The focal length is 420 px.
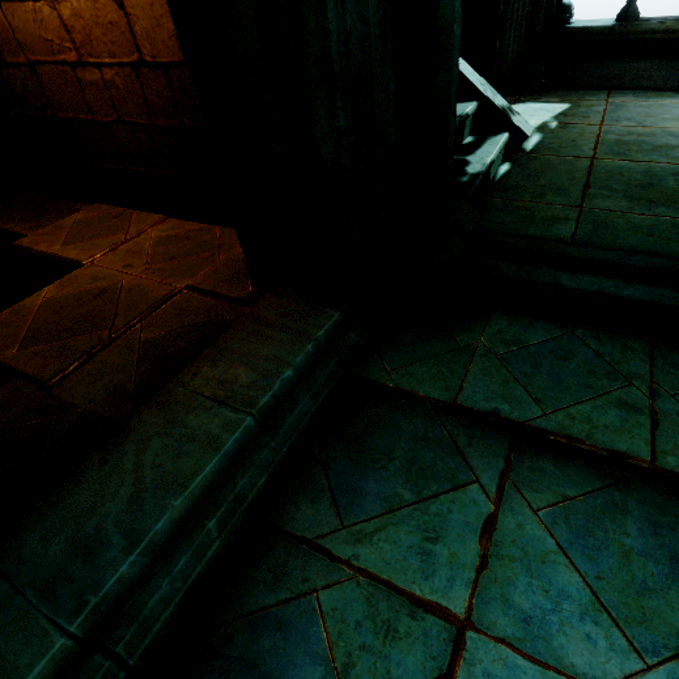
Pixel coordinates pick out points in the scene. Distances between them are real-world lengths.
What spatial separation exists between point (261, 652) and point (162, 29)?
10.5 ft

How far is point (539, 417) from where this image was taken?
176cm

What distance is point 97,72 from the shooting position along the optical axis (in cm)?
306

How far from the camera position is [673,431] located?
65.2 inches

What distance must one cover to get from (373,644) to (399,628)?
92 mm

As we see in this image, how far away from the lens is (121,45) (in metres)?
2.80

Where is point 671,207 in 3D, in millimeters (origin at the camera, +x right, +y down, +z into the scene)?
(2377, -941, 2804)

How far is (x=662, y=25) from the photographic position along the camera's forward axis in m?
4.74

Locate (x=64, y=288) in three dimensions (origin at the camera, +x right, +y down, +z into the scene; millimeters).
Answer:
(-1818, -341, 2932)

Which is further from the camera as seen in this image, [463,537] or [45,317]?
[45,317]

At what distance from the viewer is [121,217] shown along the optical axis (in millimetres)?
3763

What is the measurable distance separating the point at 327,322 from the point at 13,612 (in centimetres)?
152

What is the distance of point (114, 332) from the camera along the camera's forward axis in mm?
2487

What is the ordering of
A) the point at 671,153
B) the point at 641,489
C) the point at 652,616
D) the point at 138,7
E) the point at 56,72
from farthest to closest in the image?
the point at 671,153 > the point at 56,72 > the point at 138,7 > the point at 641,489 > the point at 652,616

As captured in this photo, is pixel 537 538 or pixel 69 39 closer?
pixel 537 538

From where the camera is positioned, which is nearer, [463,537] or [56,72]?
[463,537]

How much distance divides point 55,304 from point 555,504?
3.02m

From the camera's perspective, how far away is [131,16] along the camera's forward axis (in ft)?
8.63

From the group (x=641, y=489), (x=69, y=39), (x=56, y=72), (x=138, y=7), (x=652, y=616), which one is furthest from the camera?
(x=56, y=72)

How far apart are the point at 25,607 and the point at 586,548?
1784 millimetres

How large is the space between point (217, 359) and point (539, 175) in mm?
3084

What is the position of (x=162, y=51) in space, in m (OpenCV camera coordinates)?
(-1.09, -1.80, 2.67)

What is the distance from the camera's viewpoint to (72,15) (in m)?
2.85
